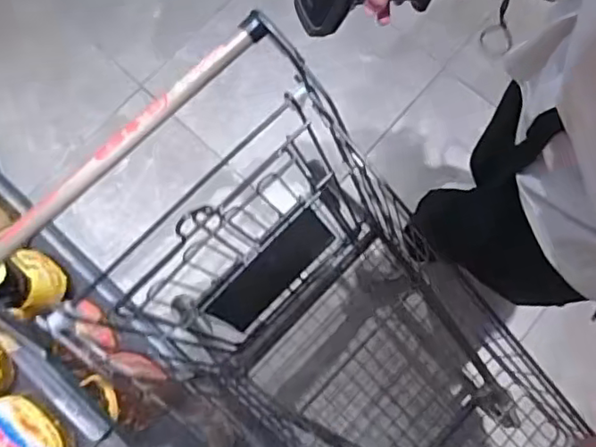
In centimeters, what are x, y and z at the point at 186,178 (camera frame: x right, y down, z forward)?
(-27.2, -12.3, 149.5)

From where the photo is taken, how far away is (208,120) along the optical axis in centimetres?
148.9

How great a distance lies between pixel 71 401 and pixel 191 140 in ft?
2.265

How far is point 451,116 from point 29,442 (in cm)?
112.6

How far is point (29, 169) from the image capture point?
1.550m

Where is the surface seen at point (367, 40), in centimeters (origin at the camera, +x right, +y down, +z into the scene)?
(18.7, -49.1, 147.7)

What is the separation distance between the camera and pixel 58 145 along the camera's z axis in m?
1.569

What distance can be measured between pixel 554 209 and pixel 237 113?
42.30 inches

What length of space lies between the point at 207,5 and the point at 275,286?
99.5cm

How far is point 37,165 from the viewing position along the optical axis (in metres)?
1.555

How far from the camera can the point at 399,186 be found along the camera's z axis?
145.2 cm

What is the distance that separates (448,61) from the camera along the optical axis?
1489 mm

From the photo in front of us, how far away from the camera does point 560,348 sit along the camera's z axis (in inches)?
54.18

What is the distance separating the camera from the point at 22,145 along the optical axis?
1.533m

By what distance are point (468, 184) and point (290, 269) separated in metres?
0.644

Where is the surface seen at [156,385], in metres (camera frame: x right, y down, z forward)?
(-0.260, 0.297, 1.207)

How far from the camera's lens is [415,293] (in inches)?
42.93
